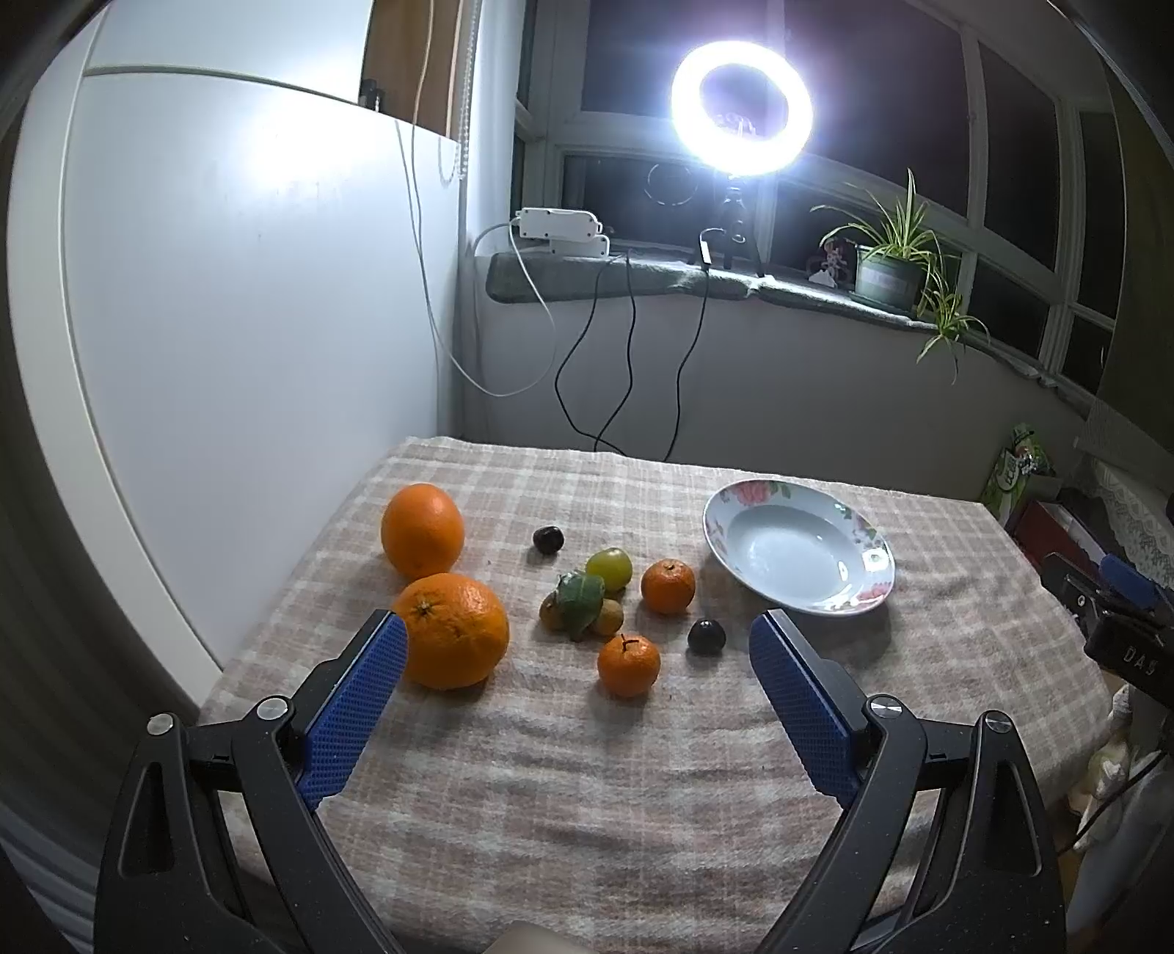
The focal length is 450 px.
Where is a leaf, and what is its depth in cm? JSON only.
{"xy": [580, 591], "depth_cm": 29.5}
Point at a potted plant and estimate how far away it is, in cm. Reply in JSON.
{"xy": [894, 266], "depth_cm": 59.8}
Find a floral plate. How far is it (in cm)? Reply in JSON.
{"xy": [805, 551], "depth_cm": 36.7}
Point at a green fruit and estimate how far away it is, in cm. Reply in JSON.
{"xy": [609, 564], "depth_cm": 32.5}
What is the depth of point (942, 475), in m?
0.757
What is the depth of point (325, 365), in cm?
36.3
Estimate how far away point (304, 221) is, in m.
0.277
